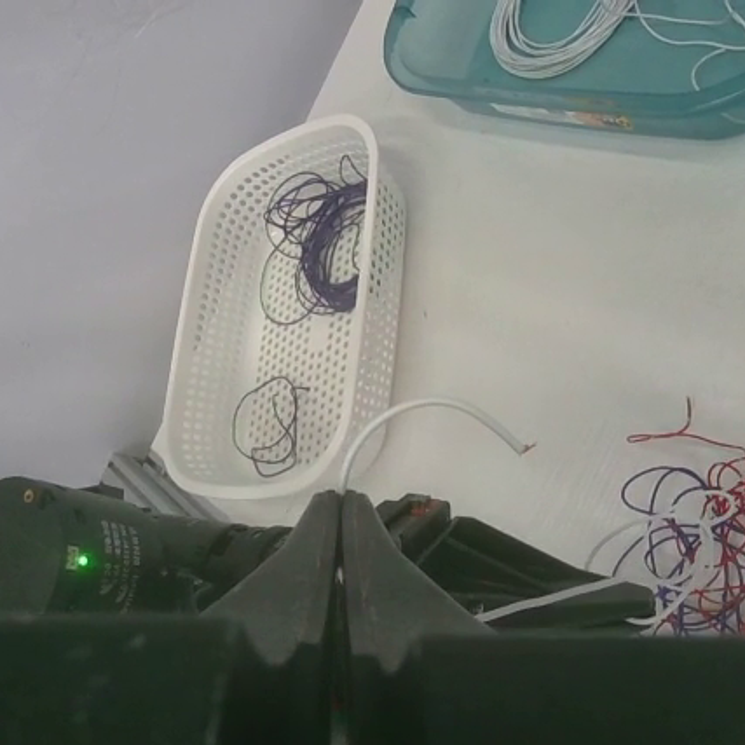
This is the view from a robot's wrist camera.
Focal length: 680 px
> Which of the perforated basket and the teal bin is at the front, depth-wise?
The teal bin is nearer.
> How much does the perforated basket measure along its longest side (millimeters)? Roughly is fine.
My estimate is 353 millimetres.
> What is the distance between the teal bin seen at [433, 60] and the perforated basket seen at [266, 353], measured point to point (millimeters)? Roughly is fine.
I get 325 millimetres.
